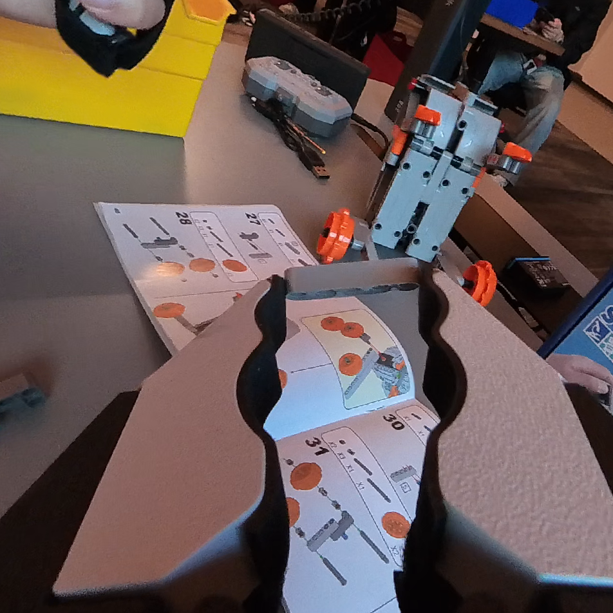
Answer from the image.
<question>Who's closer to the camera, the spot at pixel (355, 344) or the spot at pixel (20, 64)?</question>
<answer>The spot at pixel (355, 344).</answer>
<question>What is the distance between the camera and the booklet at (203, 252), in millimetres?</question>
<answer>Approx. 324 mm.</answer>
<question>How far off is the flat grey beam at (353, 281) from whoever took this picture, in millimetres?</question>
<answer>Approx. 147 mm.</answer>
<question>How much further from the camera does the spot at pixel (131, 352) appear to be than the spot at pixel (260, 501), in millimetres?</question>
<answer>Approx. 182 mm.</answer>
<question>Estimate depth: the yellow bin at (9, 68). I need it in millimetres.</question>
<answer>Approx. 337 mm.</answer>
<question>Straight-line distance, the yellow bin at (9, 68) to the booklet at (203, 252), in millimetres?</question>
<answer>Approx. 159 mm.</answer>
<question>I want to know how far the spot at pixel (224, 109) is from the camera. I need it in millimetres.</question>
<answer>Approx. 487 mm.</answer>
